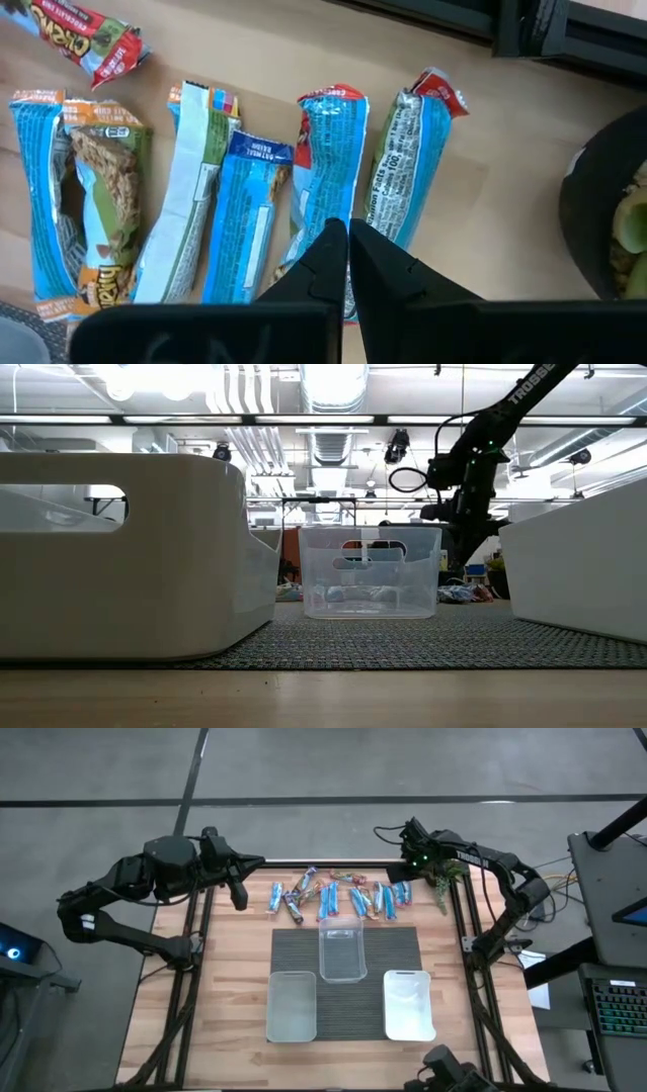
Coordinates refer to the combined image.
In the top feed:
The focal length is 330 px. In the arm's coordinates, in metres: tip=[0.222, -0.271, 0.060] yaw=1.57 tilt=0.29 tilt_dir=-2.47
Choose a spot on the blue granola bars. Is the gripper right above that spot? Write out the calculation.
Blue granola bars: pixel (328, 173)
Spot straight below the gripper: (362, 205)
Gap right in the picture: about -0.015 m
Gap up in the picture: about 0.015 m
Picture right, in the arm's axes = (cos(yaw), sin(yaw)) = (cos(1.57), sin(1.57)) = (0.001, 1.000)
Picture up, in the arm's axes = (-sin(yaw), cos(yaw)) = (-1.000, 0.001)
Move = gap right * picture right + gap up * picture up = -0.015 * (0.001, 1.000) + 0.015 * (-1.000, 0.001) = (-0.015, -0.015) m
Goal = tip + move = (0.222, -0.271) + (-0.015, -0.015) = (0.207, -0.286) m
Length of the move = sqrt((-0.015)^2 + (-0.015)^2) = 0.021 m
Lined up (within 0.02 m)? 0.021 >= 0.02, so no
